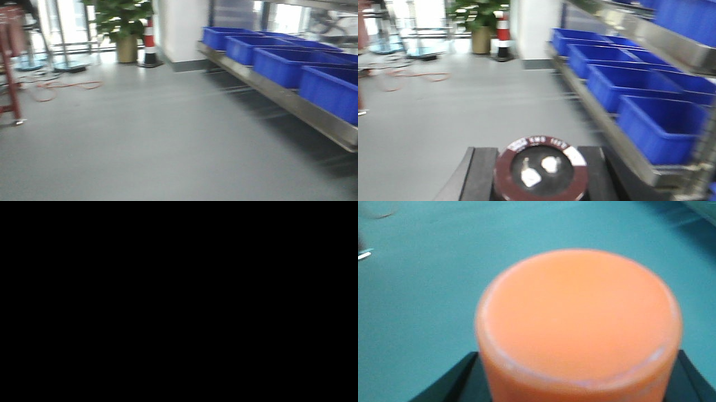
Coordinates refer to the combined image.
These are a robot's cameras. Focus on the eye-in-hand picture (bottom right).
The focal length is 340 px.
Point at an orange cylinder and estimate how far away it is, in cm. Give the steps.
Pixel: (577, 332)
Opposite edges: (479, 352), (677, 352)
Size in pixels = 677 - 479 = 198 px
Real size ≈ 4.3 cm
Depth = focal length × real size / size in pixels = 340 × 4.3 / 198 = 7.4 cm
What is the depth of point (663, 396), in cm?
8.4
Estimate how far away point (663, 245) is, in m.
1.86
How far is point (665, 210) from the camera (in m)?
2.10
